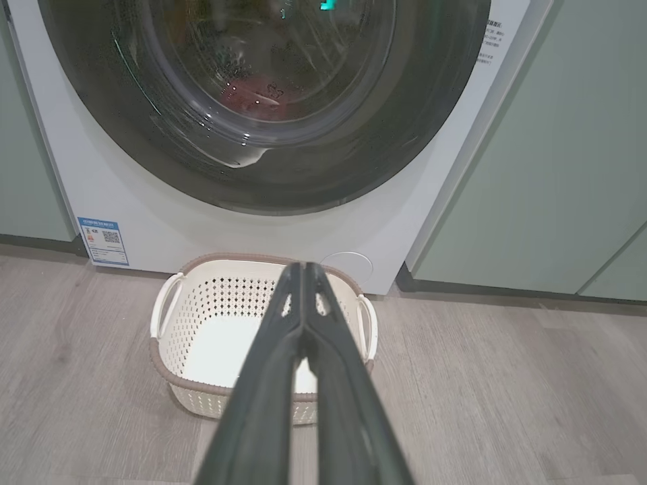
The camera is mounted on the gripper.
Between the spot at (623, 53) and the clothes at (251, 100), what's the distance? Roughly is fine. 49 cm
Between the spot at (368, 120) and the spot at (499, 275), what's the distance? Roughly is fine. 47 cm
Between the spot at (600, 254) and the spot at (78, 128), what's the distance? Roughly is fine. 96 cm
Between the spot at (594, 171) and the spot at (345, 166), what's the distance? Roughly is fine. 41 cm
What's the camera depth reading for the clothes at (251, 100)? Roughly is fine. 45 cm
does the spot at (345, 166) sit closer to the lens than the spot at (499, 275) does
Answer yes or no. yes
Which one is less deep in the scene, the spot at (78, 128) or the spot at (600, 254)? the spot at (78, 128)
Range to the spot at (623, 53)? Roughly is fine. 41 cm
